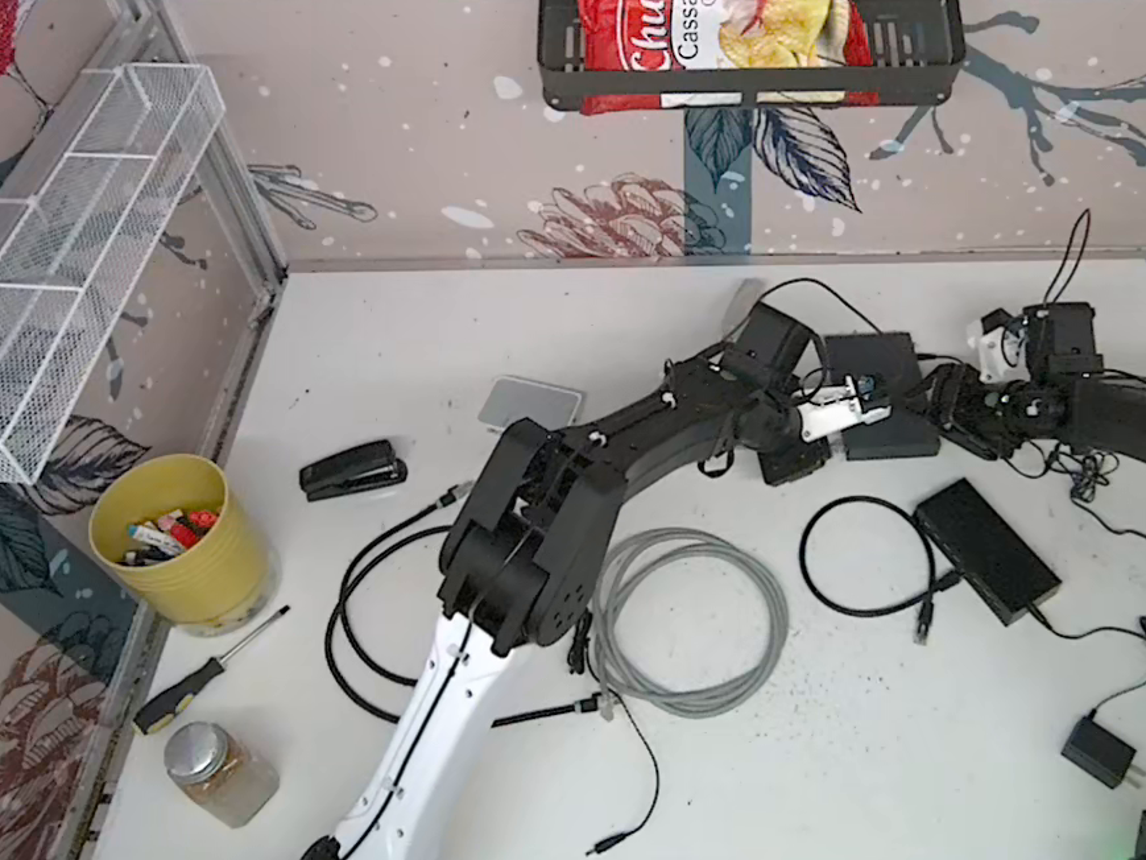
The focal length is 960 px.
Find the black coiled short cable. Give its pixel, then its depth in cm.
(923, 606), 92.9 cm
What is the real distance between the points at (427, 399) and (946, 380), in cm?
57.3
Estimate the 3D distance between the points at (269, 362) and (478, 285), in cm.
26.8
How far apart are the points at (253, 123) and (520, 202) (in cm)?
31.9
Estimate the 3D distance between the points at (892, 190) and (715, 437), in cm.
56.0
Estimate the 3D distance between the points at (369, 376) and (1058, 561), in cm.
79.4
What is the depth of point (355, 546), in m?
0.98
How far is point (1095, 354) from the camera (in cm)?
86.9
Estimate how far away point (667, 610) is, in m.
0.93
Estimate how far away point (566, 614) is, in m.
0.63
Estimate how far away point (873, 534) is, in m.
0.99
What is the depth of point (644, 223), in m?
1.24
